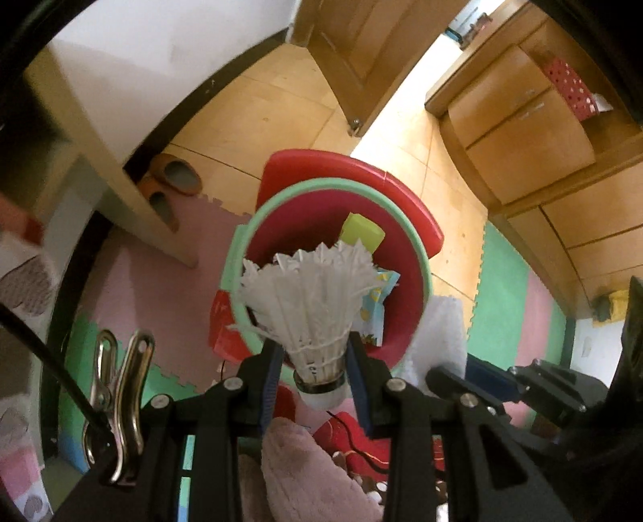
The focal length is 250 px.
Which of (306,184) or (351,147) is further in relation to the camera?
(351,147)

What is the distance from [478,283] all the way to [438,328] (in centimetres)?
107.9

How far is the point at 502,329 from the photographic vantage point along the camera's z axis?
3.139 ft

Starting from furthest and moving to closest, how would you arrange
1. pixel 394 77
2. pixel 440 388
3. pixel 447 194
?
pixel 447 194
pixel 394 77
pixel 440 388

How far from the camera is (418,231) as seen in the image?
0.33m

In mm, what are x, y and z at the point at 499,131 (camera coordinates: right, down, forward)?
(824, -626, 694)

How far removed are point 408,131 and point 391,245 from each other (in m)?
1.02

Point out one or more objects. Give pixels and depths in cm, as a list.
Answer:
- white feather shuttlecock (310, 297): 8.7 cm
- paper towel (442, 333): 12.7 cm
- cream table leg (117, 170): 18.8 cm

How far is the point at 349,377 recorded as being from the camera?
9.9 cm

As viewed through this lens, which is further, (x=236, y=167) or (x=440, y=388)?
(x=236, y=167)

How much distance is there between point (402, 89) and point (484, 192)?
76.0 centimetres

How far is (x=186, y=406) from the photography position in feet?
0.22

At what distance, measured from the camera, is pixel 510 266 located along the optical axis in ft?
3.44

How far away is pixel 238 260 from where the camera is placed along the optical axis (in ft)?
0.77

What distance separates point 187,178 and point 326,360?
782mm

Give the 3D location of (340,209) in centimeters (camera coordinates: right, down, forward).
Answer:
(3.8, -8.5, 31.0)

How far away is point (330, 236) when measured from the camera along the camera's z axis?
35.7cm

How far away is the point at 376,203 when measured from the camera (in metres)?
0.30
